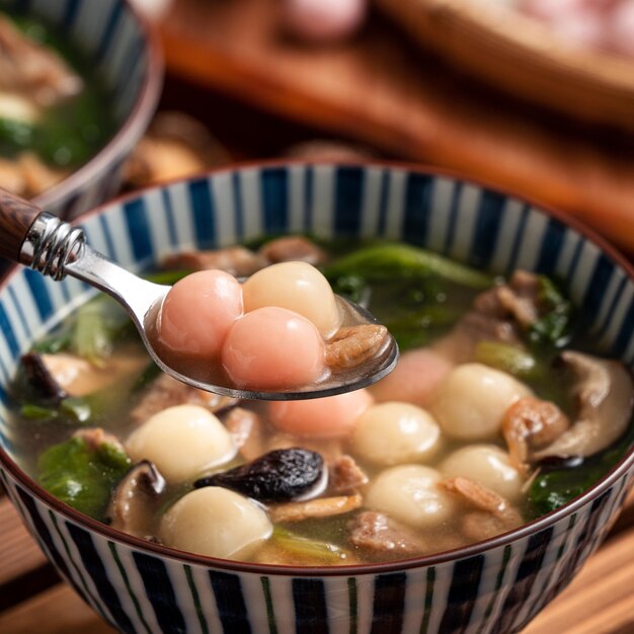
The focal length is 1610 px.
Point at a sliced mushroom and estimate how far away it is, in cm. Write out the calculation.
Position in the image: (274, 476)
Edge pixels: (193, 483), (327, 472)
Apparent span = sqrt((327 - 193)^2 + (483 - 472)^2) = 134 px
True span: about 3.1 cm
Depth = focal length * true span / apparent span = 1610 * 3.1 / 134 = 37.2 cm
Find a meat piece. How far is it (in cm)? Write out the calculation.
Position in the image: (494, 318)
Edge pixels: (444, 354), (538, 285)
Apparent span = sqrt((538 - 444)^2 + (354 - 285)^2) = 117 px
True span: about 3.1 cm
Depth = focal length * true span / apparent span = 1610 * 3.1 / 117 = 42.7 cm
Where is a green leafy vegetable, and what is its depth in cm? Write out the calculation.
Position in the image: (404, 265)
Edge pixels: (325, 267), (491, 278)
Apparent span = sqrt((491 - 325)^2 + (278 - 267)^2) = 166 px
True span: about 4.6 cm
Depth = focal length * true span / apparent span = 1610 * 4.6 / 166 = 44.6 cm
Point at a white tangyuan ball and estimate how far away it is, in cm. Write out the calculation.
Position in the image: (216, 524)
Edge pixels: (161, 522), (271, 526)
Apparent span = sqrt((271 - 161)^2 + (526 - 522)^2) = 110 px
True span: about 2.5 cm
Depth = focal length * true span / apparent span = 1610 * 2.5 / 110 = 36.6 cm
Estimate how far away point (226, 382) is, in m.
0.365
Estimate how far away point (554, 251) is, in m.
0.426
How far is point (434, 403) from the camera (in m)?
0.403
